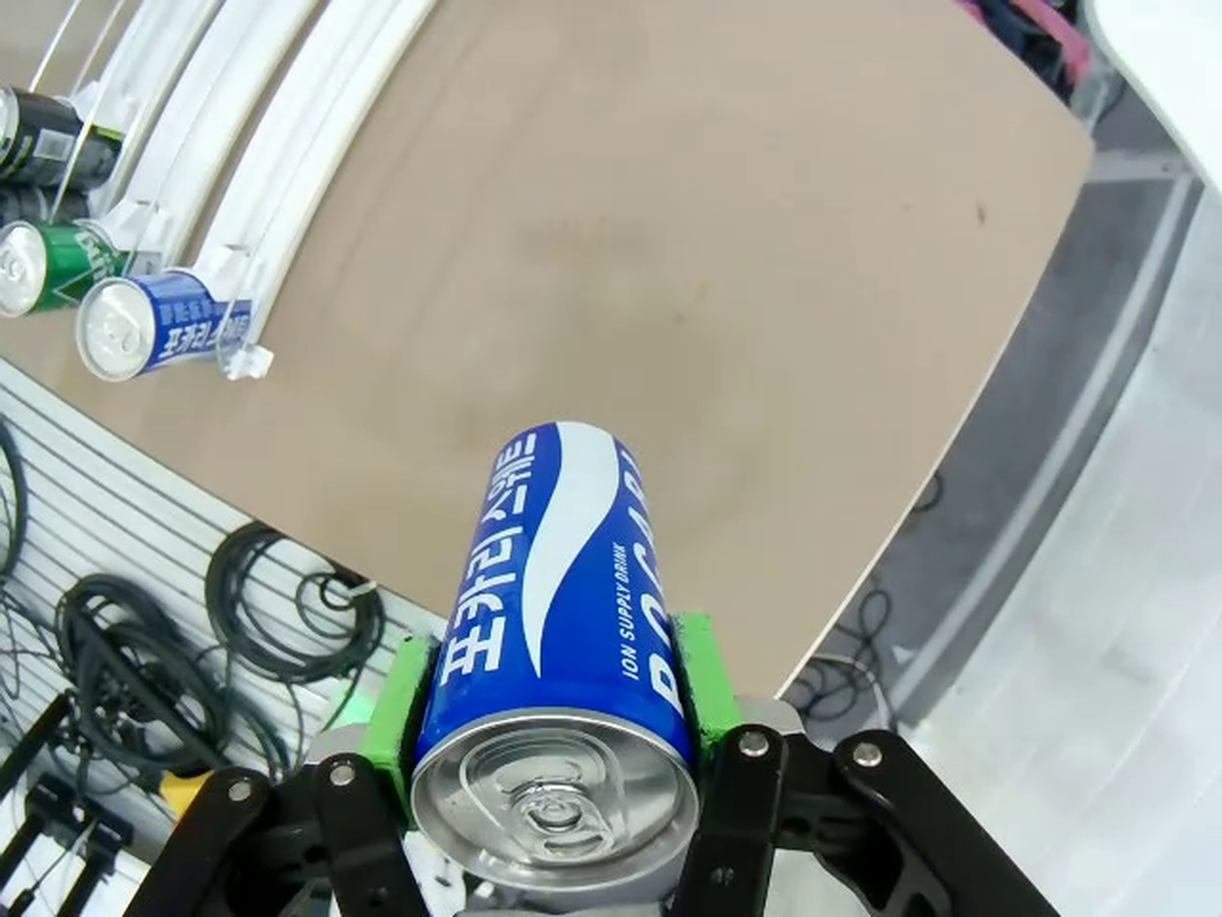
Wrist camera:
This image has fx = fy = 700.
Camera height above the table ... 17.7 inches
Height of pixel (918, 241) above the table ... 0.0 inches
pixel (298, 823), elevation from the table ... 14.8 inches
